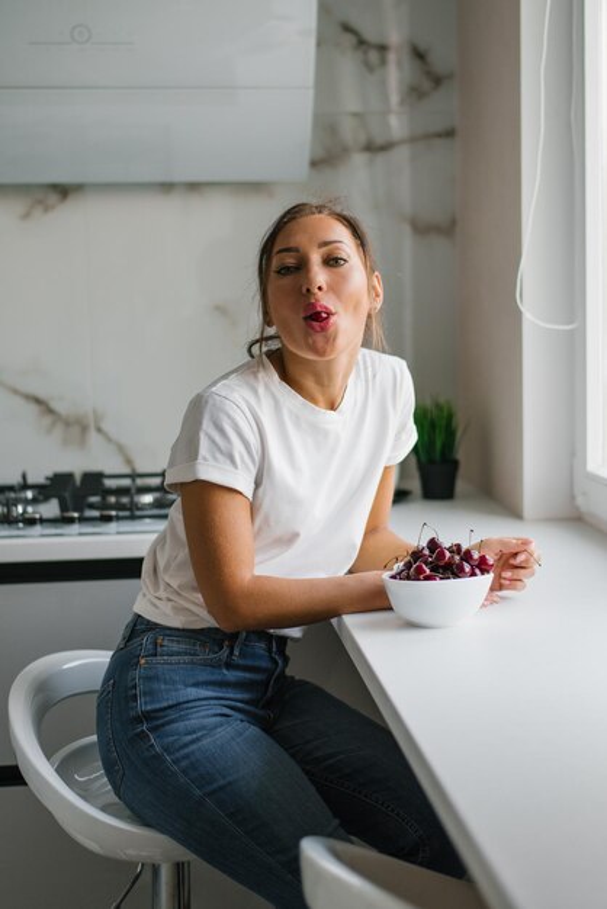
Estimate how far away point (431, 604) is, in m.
1.389
